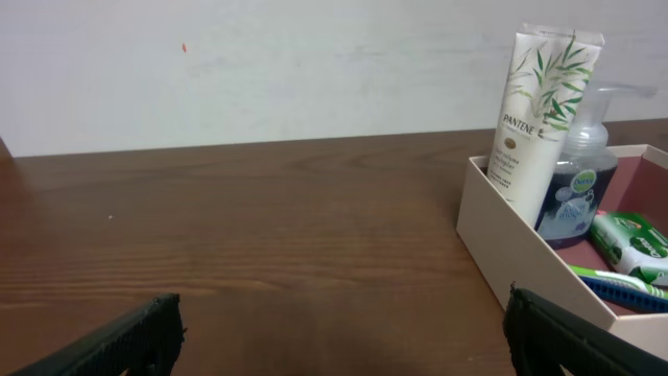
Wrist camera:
tool tip to the white Pantene tube: 23.2 centimeters
left or right from the gripper to the blue pump bottle: Right
end effector to the blue pump bottle axial: 20.2 centimeters
L/R of the green packet w.r.t. gripper: Right
the green packet depth along approach from fingertips: 18.5 centimeters
